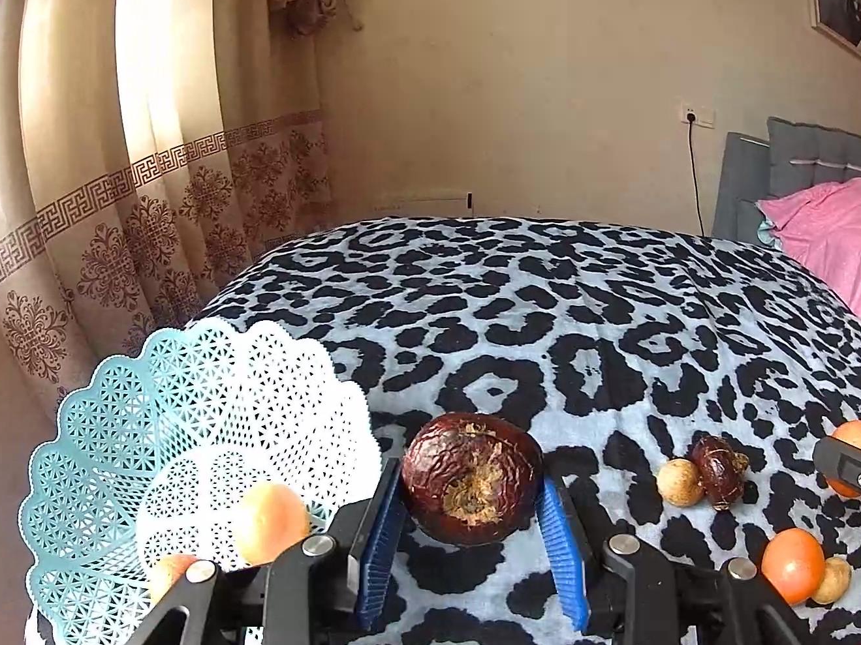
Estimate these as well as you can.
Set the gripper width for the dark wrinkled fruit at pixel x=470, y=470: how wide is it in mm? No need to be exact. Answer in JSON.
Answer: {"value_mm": 37}
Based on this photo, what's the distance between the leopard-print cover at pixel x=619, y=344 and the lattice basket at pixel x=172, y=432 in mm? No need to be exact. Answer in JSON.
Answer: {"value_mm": 316}
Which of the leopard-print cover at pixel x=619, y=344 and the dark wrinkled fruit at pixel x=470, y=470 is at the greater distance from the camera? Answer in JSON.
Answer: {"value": "leopard-print cover"}
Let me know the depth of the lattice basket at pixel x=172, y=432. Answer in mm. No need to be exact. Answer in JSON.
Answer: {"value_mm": 203}
